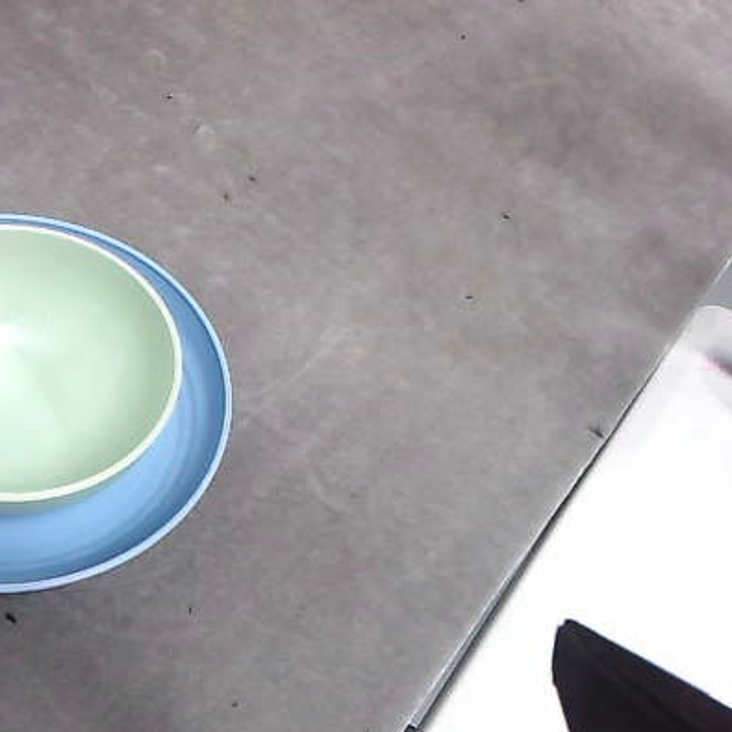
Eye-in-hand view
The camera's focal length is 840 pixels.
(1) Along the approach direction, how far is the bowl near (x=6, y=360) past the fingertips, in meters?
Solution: Around 0.285 meters
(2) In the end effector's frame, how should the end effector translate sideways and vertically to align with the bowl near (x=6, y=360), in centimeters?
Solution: Left: 11.5 centimeters, down: 3.1 centimeters
